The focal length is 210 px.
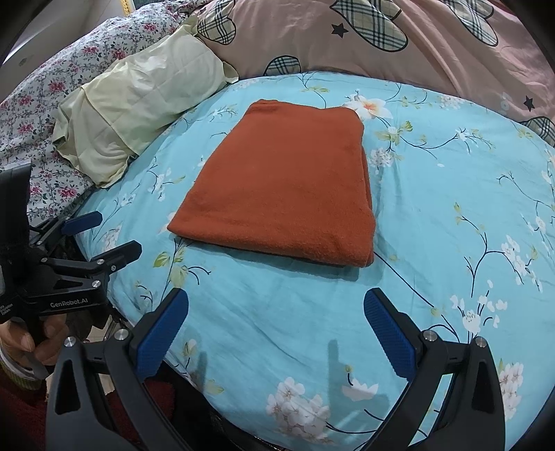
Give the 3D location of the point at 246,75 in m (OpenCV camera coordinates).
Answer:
(-0.094, -0.528, 0.592)

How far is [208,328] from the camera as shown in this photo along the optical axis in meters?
0.19

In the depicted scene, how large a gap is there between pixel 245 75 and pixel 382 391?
0.83m

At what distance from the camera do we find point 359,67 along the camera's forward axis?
412mm

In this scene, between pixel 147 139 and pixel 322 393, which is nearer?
pixel 322 393

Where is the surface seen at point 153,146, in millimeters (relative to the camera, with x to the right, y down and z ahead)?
(-333, -226, 489)

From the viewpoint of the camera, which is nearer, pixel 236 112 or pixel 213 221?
pixel 213 221

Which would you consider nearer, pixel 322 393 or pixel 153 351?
pixel 153 351

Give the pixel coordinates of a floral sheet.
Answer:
(42, 90)

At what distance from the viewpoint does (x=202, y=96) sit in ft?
1.87

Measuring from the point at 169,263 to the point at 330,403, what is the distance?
0.762ft

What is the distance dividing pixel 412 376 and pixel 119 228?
0.43 metres

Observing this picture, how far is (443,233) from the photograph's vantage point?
0.591ft

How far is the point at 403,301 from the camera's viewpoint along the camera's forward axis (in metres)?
0.15

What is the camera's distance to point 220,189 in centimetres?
26.0

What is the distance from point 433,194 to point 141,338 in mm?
316

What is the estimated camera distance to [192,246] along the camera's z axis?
25.2 cm

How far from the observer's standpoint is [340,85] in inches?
16.68
